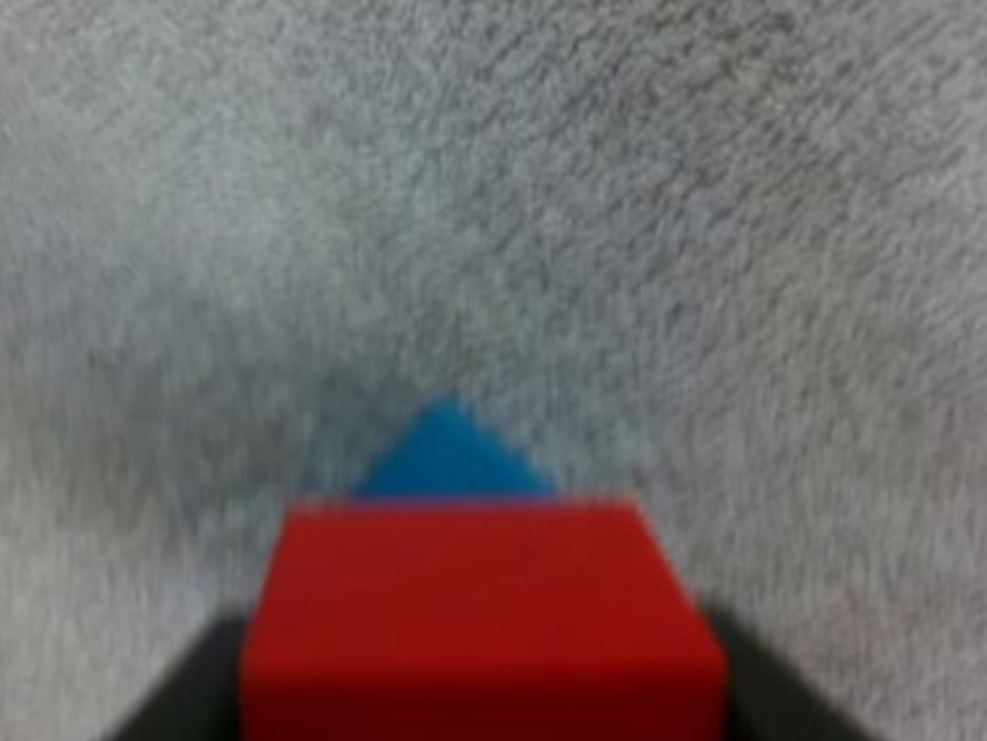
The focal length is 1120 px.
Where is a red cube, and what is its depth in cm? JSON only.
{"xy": [482, 658], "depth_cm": 9.8}
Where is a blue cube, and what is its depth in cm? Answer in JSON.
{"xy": [441, 460], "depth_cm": 18.4}
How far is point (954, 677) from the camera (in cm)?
18.2
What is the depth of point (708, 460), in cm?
18.3
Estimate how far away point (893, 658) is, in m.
0.18
